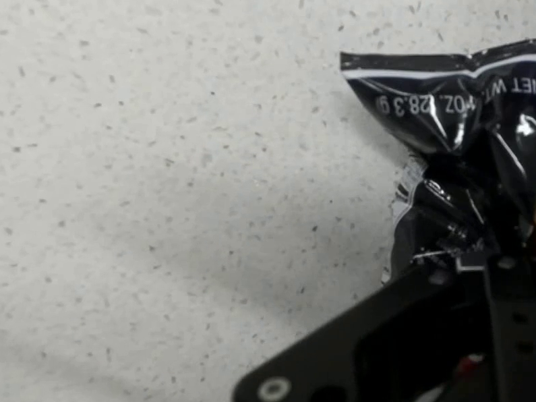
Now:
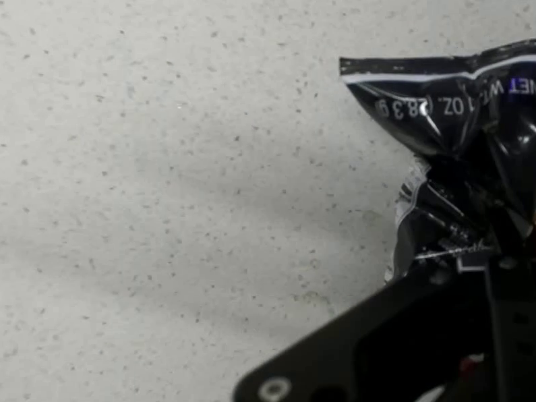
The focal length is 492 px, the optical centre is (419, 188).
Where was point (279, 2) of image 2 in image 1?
hidden
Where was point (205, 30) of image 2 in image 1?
[307, 103]
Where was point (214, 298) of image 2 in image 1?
out of view
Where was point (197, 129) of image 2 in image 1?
[272, 212]
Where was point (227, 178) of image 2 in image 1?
[293, 272]
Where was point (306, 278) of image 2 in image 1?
out of view
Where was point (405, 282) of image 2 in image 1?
on the gripper
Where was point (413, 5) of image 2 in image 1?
out of view
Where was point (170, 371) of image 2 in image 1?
out of view
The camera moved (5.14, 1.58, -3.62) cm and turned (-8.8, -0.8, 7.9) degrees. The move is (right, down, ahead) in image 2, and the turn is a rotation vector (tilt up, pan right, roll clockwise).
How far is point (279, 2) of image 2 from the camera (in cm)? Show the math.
Match in image 1: hidden, so can't triangulate
Depth by eye ≈ 23.2 cm
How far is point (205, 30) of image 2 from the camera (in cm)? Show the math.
Match in image 1: (307, 103)
Lens distortion: small
Without the rotation = (307, 103) rotated by (8.8, 0.8, -7.9) degrees = (294, 40)
Parallax in x = 294 - 205 = 89 px
Pixels from centre = 294 - 419 = -125 px
Depth = (focal length * move right - pixels from centre * move ahead) / parallax = (492 * 5.14 - (-125) * (-3.62)) / 89 = (2528.88 - 452.5) / 89 = 2076.38 / 89 = 23.3 cm
